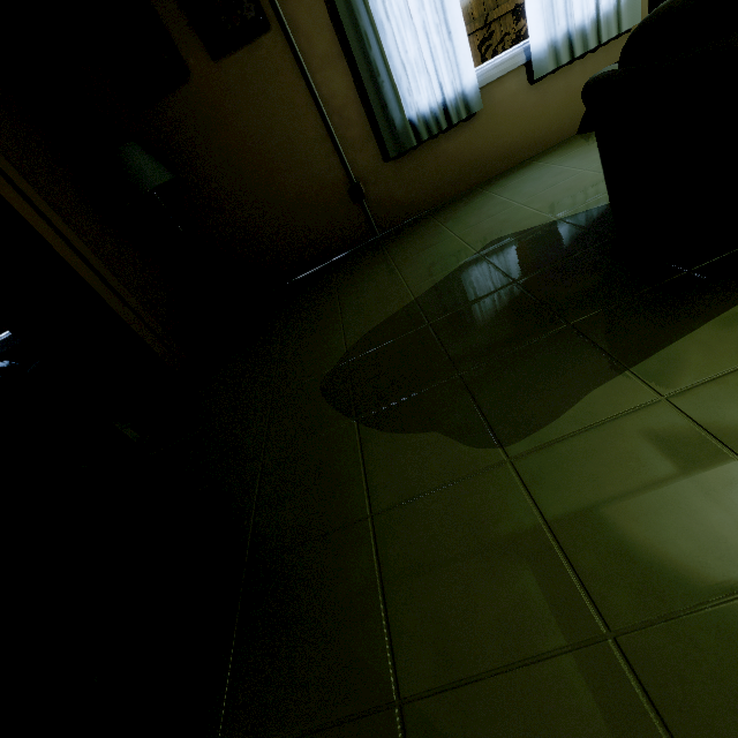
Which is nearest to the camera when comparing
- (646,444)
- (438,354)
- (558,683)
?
(558,683)

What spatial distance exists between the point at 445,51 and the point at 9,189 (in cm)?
310

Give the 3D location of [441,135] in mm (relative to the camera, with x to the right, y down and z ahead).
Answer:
(625, -2026, 3201)

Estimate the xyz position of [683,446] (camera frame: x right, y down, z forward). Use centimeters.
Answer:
(86, 21, 101)

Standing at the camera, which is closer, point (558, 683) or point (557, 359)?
point (558, 683)

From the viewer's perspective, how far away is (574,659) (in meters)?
0.79

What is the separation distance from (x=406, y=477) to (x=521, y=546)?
44cm

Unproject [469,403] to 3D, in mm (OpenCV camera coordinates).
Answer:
(401, 135, 1467)

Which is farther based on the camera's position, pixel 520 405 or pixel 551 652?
pixel 520 405

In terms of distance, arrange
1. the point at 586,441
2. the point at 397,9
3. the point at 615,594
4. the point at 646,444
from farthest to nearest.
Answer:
the point at 397,9, the point at 586,441, the point at 646,444, the point at 615,594

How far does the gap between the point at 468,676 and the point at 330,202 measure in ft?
11.2

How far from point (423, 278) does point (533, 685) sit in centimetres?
212

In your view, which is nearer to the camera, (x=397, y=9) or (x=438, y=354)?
(x=438, y=354)

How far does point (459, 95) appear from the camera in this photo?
9.91ft

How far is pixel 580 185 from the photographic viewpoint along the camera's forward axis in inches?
98.7

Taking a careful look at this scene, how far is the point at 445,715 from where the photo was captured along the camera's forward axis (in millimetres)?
813

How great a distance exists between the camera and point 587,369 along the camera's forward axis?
134cm

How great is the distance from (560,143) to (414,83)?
1433 mm

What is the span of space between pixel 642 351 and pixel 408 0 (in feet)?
9.90

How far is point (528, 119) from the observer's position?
3.22 meters

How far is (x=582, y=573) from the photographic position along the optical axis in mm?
896

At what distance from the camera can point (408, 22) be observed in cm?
272

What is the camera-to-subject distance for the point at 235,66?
2781mm
